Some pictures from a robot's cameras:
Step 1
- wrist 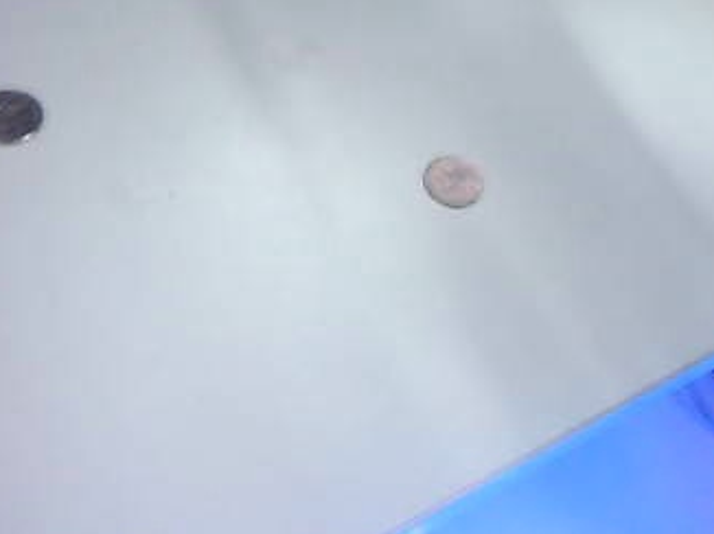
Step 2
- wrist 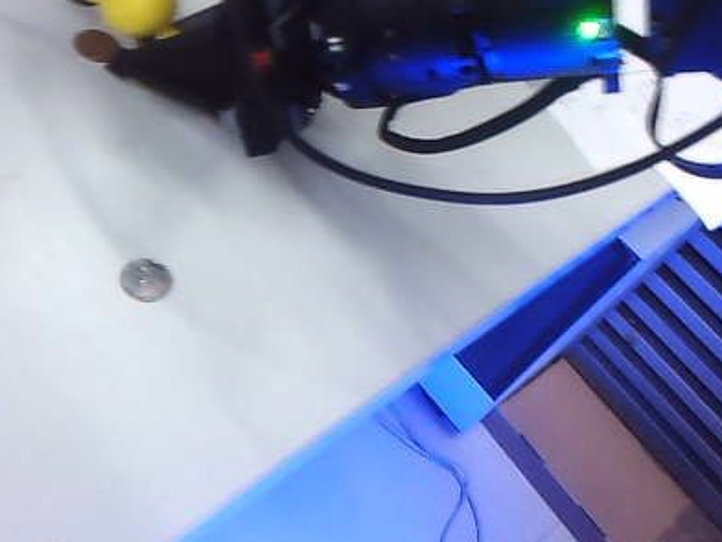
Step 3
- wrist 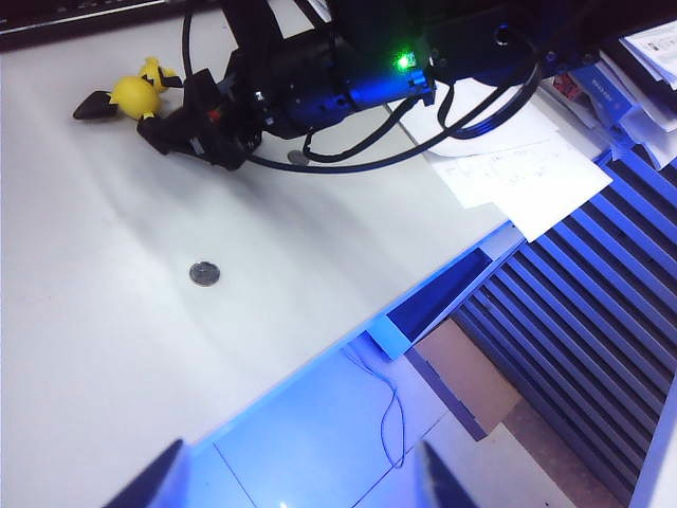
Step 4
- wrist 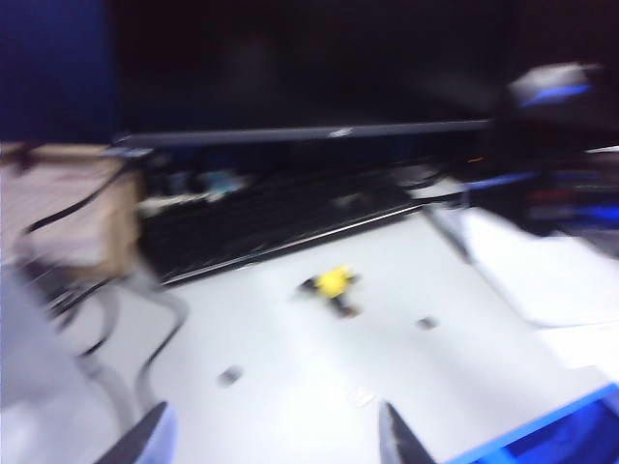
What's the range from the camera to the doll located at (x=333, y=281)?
~54.3 cm
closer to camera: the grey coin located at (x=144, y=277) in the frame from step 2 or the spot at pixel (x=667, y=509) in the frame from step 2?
the grey coin located at (x=144, y=277) in the frame from step 2
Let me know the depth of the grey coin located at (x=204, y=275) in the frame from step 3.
~30.9 cm
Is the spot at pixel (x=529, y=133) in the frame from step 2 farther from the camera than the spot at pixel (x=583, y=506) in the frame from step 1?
no
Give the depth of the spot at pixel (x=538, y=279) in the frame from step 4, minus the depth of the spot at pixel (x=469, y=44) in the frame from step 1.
28.9 cm
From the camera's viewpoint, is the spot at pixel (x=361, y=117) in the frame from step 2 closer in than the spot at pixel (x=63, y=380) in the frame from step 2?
no
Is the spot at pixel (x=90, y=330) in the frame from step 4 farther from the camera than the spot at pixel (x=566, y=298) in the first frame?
yes
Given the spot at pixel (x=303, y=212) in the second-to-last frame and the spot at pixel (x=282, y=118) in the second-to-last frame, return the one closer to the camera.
the spot at pixel (x=282, y=118) in the second-to-last frame
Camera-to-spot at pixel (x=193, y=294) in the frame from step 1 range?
~28.3 cm
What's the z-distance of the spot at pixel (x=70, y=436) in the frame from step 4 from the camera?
~35.4 cm
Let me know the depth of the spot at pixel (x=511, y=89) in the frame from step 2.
~46.0 cm
